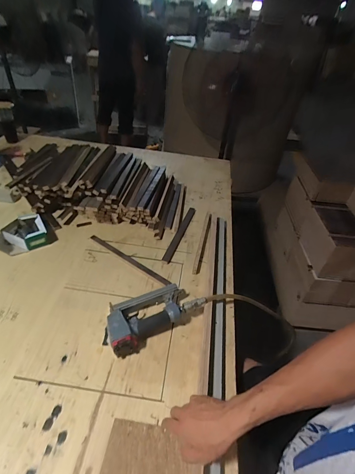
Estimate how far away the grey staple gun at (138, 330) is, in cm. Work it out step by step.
Opposite edges: (103, 345), (183, 289)
True span ≈ 24.2 cm
Apparent span = √((183 − 103)² + (345 − 289)²) = 98 px
Focal length ≈ 270 px
Depth = focal length × true span ÷ apparent span = 270 × 24.2 ÷ 98 = 66.7 cm
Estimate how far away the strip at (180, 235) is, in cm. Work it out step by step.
Opposite edges: (193, 208), (165, 262)
True span ≈ 21.8 cm
Apparent span = √((193 − 165)² + (262 − 208)²) = 61 px
Depth = focal length × true span ÷ apparent span = 270 × 21.8 ÷ 61 = 96.5 cm
